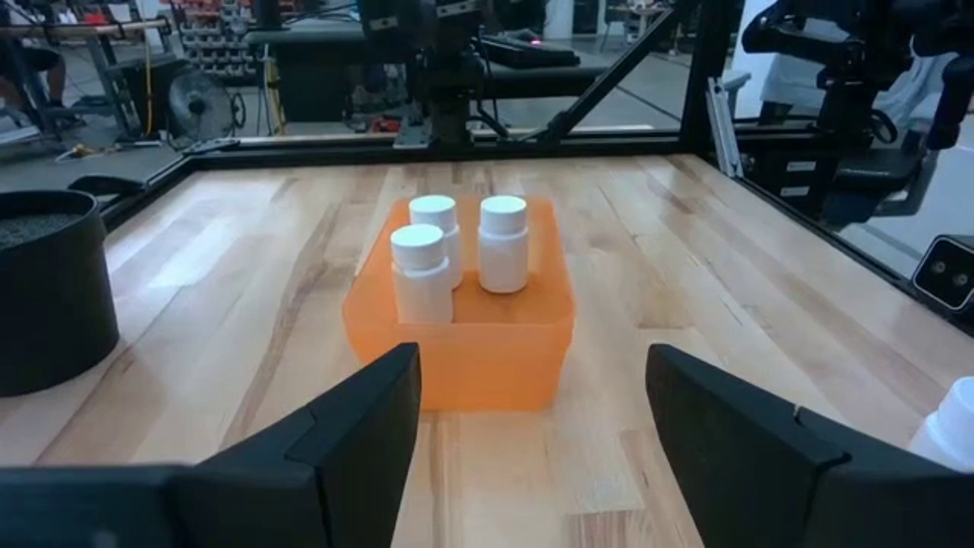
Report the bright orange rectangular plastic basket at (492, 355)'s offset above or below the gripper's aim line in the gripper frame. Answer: 7.5 centimetres down
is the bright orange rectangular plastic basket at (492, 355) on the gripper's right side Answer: no
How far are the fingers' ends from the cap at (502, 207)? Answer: 27.1 centimetres
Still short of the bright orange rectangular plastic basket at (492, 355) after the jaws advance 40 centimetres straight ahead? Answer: no
